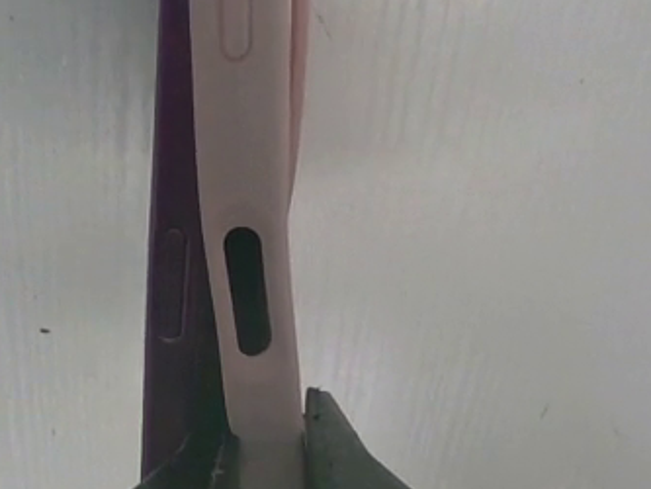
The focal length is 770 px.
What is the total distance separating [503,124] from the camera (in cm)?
19.5

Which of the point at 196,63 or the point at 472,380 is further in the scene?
the point at 472,380

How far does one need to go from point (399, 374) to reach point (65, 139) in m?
0.117

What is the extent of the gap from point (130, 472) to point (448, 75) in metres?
0.156

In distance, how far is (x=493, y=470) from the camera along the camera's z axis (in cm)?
25.5

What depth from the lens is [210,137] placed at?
0.329 ft

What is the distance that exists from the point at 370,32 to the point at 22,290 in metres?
0.113

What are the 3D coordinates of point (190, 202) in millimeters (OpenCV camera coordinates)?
(-21, -6, 118)

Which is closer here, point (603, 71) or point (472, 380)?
point (603, 71)

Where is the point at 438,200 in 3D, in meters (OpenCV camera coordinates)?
(0.029, -0.011, 0.203)

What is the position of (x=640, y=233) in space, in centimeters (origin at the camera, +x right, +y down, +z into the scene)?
(8.6, -0.2, 21.4)

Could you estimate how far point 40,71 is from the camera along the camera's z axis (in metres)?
0.176

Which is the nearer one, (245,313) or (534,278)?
(245,313)

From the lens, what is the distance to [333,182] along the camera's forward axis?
19.7cm

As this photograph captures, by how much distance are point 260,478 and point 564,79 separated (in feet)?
0.413

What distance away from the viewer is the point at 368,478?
0.096 metres

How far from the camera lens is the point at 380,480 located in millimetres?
96

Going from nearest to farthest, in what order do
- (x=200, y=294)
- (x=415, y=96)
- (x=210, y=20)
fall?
(x=210, y=20), (x=200, y=294), (x=415, y=96)

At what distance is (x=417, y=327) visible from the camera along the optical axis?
223 mm

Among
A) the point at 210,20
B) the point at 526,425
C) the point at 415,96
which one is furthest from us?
the point at 526,425

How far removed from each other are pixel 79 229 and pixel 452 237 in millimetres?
99

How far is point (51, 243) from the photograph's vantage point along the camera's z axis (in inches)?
7.77
